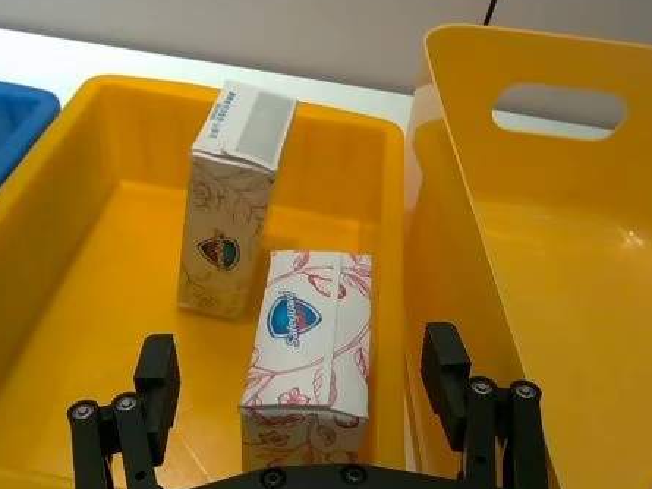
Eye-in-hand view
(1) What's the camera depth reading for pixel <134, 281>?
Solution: 30.3 cm
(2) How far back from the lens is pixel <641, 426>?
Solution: 28.9 cm
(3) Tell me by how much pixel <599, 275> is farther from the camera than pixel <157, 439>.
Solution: 22.8 cm
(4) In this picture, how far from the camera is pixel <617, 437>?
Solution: 28.3 cm
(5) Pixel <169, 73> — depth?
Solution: 45.0 cm
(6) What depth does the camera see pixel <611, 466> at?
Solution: 27.1 cm
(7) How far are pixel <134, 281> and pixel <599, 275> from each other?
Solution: 28.0 cm
